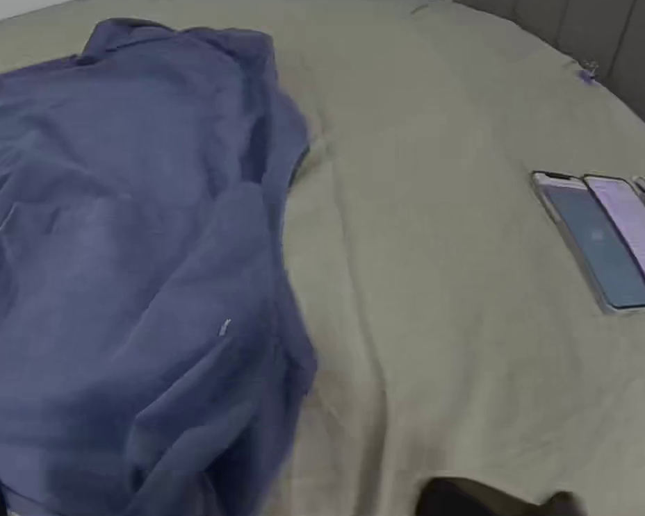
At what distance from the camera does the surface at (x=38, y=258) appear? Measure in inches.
7.1 in from the camera.
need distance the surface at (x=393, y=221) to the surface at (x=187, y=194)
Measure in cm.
Around 13.1 cm.
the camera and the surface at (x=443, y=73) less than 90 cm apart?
yes
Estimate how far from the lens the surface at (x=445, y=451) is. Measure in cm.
16.1 cm, roughly.
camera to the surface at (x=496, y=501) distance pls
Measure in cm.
About 8.9 cm.
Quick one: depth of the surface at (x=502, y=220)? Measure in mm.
It's about 276 mm away.
